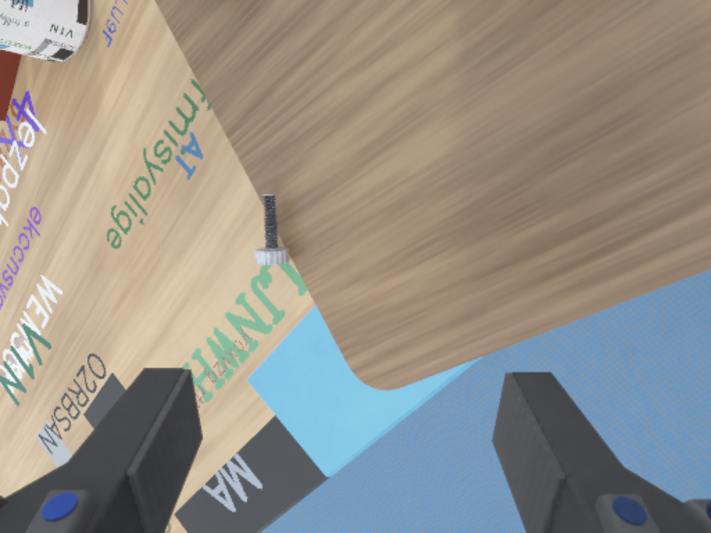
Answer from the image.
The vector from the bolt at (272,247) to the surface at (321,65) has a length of 75 mm.
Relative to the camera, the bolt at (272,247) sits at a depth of 184 mm.
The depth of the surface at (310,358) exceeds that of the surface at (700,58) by 73 mm.
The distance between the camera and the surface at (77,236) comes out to 248 mm.
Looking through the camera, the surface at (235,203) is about 199 mm away.
